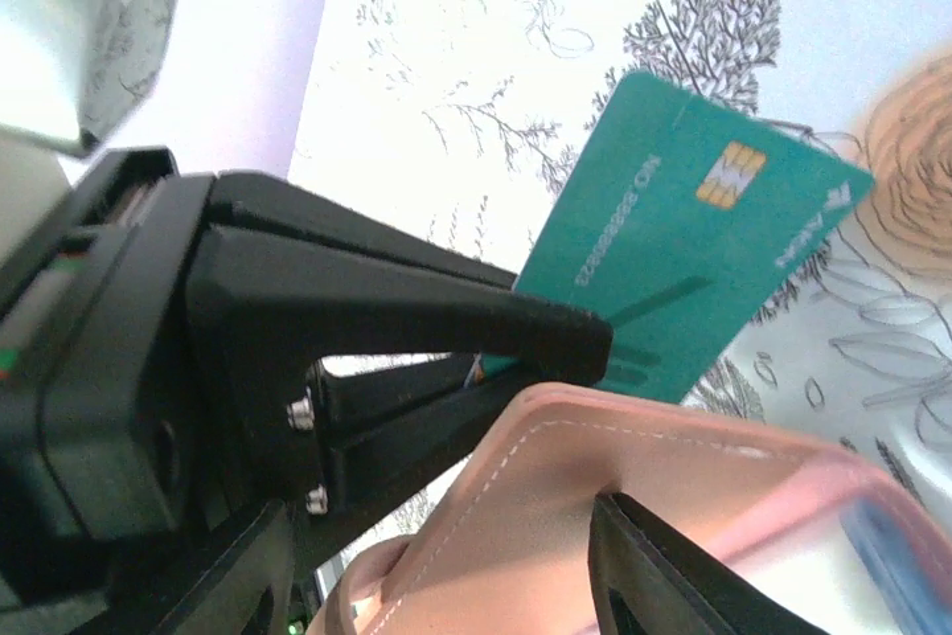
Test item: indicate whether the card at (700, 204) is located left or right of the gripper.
right
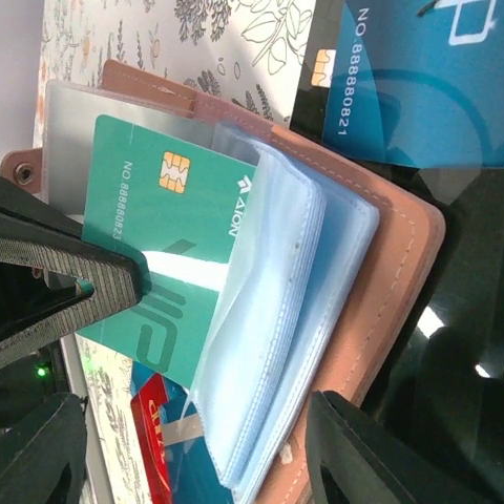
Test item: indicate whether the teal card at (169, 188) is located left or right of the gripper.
left
